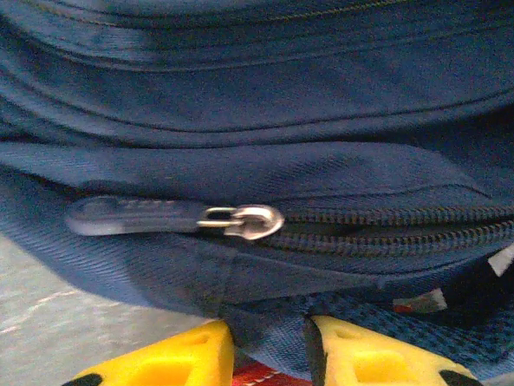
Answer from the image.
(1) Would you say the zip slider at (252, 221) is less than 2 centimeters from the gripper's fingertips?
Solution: no
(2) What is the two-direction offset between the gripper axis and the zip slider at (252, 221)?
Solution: 0.7 centimeters left, 3.0 centimeters up
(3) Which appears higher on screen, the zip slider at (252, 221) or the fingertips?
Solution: the zip slider at (252, 221)
